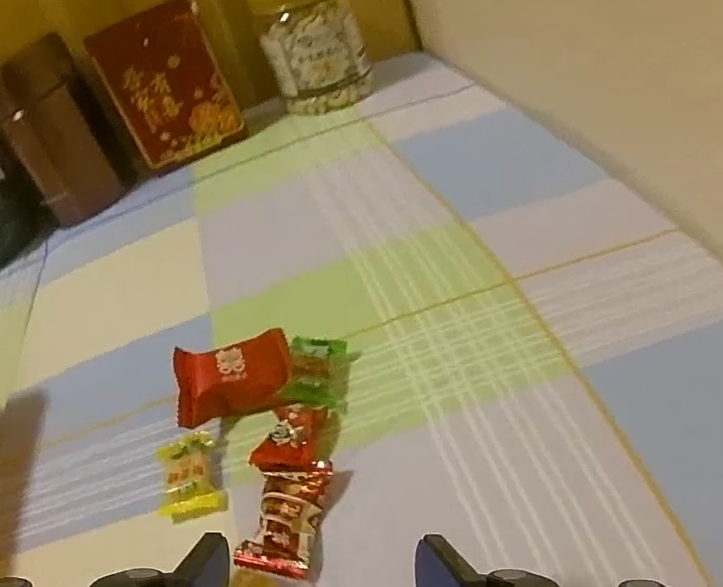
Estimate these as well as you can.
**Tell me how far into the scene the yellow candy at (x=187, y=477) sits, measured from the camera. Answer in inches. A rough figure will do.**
Approx. 11 in

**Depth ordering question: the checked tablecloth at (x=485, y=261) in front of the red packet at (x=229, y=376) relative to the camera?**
No

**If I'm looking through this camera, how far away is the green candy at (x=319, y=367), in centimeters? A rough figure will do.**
Approx. 30 cm

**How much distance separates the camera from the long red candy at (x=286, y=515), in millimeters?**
Approx. 239 mm

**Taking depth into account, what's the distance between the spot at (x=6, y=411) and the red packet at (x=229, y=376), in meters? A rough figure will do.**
Approx. 0.20 m

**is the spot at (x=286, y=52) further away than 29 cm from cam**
Yes

